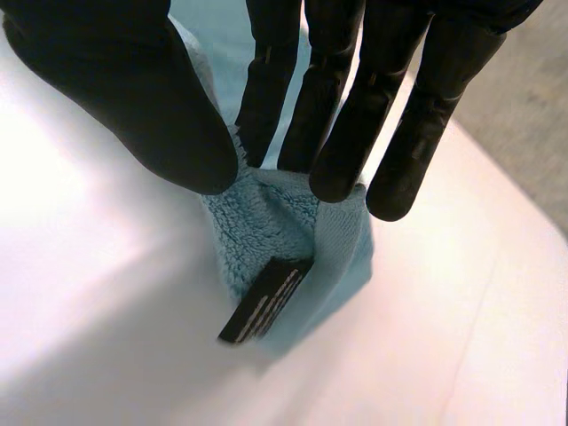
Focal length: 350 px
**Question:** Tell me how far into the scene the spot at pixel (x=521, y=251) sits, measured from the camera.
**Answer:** 48 cm

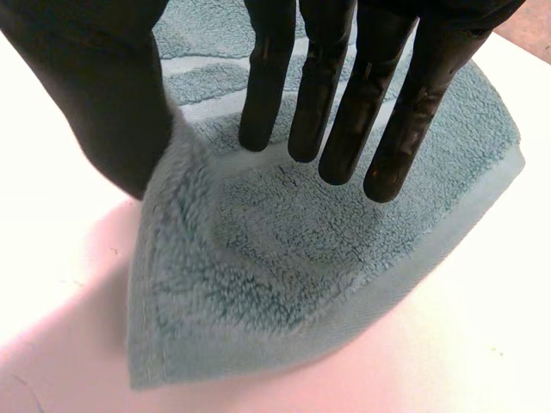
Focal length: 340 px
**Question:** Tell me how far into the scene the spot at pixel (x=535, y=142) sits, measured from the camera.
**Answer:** 31 cm

